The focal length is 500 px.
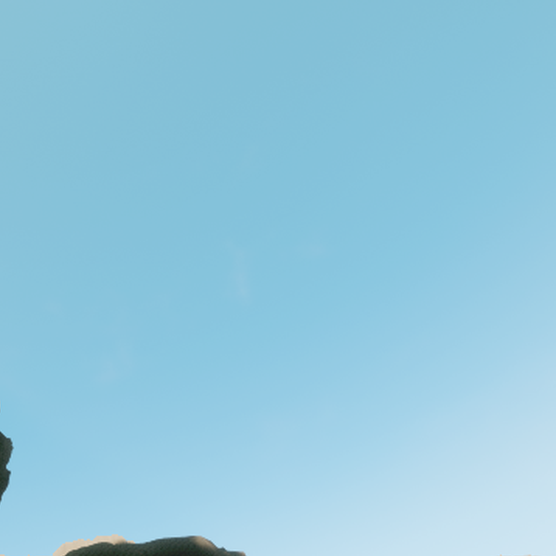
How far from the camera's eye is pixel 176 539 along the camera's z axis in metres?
21.2

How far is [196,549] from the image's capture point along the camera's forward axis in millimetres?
20815

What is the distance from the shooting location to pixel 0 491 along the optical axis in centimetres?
3571

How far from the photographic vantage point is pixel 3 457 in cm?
3725

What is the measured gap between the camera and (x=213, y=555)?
2111cm
